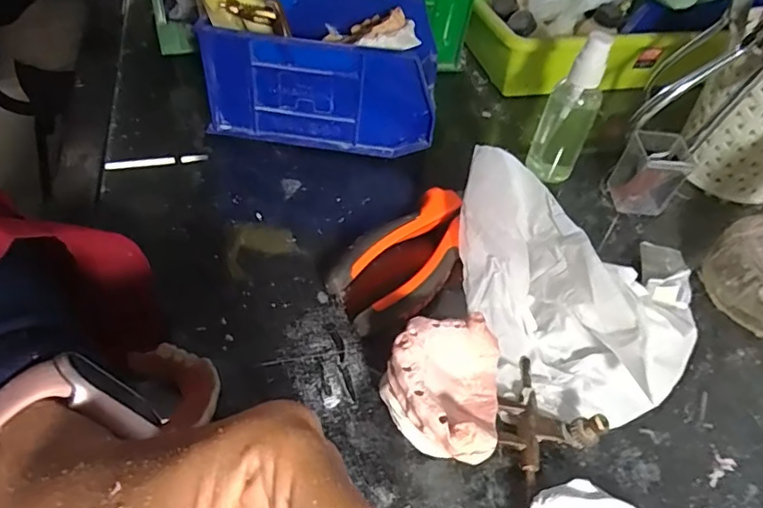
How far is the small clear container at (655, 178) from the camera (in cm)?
39.7
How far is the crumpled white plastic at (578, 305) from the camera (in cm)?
31.5
